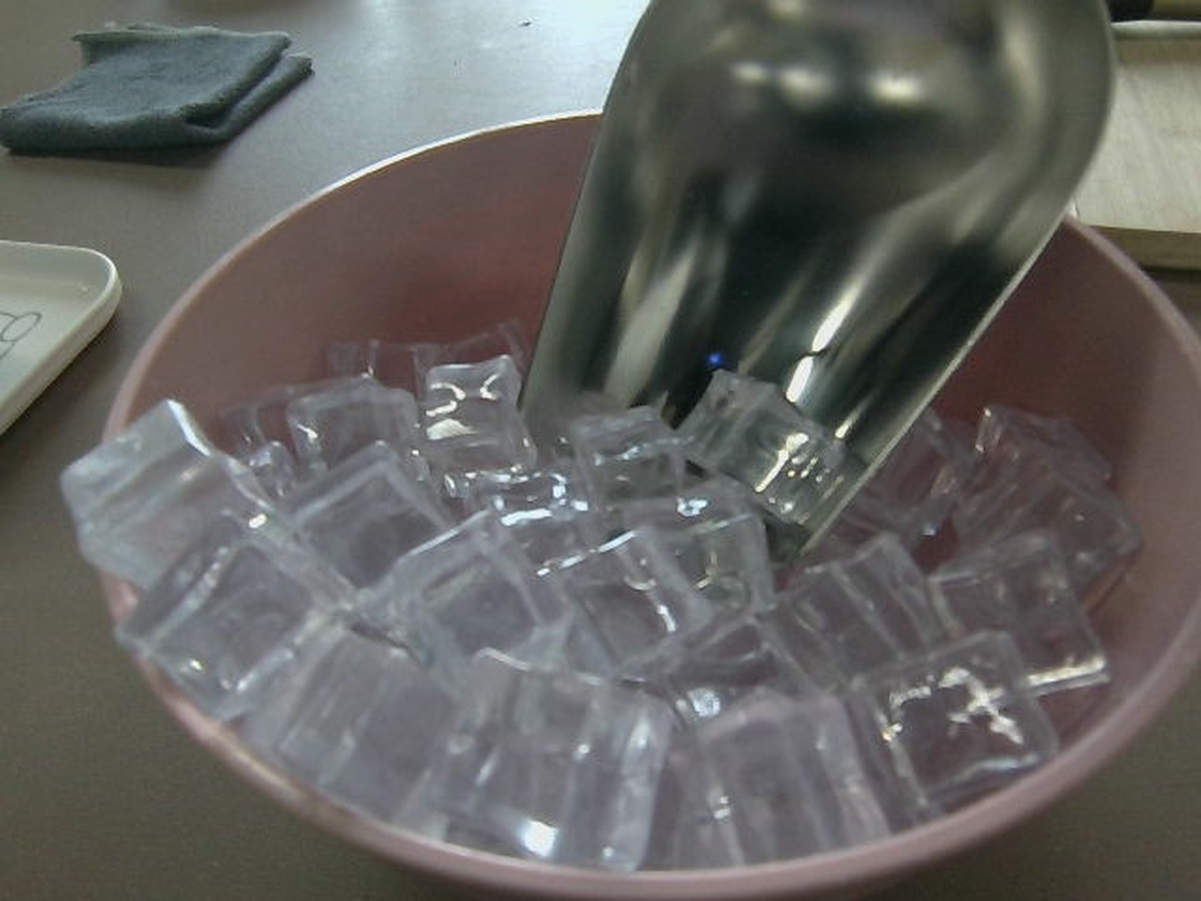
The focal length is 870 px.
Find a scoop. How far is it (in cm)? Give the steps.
Location: (828, 183)
Edge pixels: (604, 110), (1004, 297)
Apparent size = √((1004 − 604)² + (297 − 110)²) = 442 px
True size ≈ 9.4 cm
Depth = focal length × true size ÷ apparent size = 870 × 9.4 ÷ 442 = 18.5 cm
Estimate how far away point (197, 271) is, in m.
0.37
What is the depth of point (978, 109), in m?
0.17
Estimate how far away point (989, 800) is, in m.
0.11
